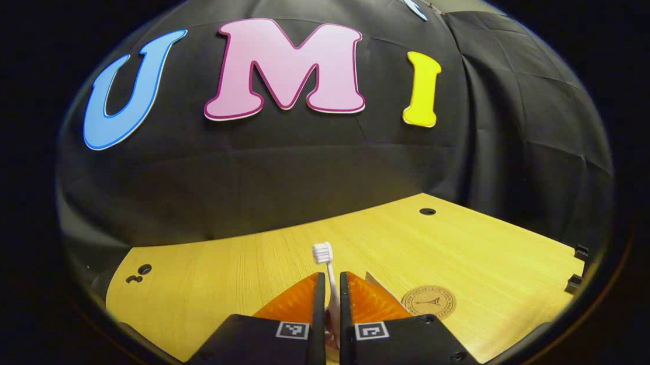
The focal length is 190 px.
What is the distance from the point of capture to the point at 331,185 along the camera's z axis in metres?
0.473

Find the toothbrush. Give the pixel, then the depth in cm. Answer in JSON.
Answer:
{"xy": [324, 256], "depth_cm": 14.2}

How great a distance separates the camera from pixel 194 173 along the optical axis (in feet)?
1.072

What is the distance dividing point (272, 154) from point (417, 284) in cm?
40.3

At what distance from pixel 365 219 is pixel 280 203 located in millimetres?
235

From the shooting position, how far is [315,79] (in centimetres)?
35.3

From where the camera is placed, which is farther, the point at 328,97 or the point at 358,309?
the point at 328,97

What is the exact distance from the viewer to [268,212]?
43.5 centimetres

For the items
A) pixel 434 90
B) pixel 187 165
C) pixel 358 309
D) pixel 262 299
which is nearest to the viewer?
pixel 358 309

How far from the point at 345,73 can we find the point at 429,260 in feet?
1.639

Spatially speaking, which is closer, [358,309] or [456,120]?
[358,309]

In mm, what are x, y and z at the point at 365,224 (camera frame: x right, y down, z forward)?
(107, 125, 472)

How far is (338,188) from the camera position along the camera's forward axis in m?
0.485

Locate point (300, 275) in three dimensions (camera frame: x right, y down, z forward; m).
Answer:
(-0.047, 0.190, 0.299)

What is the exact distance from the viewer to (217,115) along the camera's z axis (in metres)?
0.303

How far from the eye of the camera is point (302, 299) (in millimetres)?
92

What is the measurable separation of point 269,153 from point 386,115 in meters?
0.323

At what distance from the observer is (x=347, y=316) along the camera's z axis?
73 millimetres
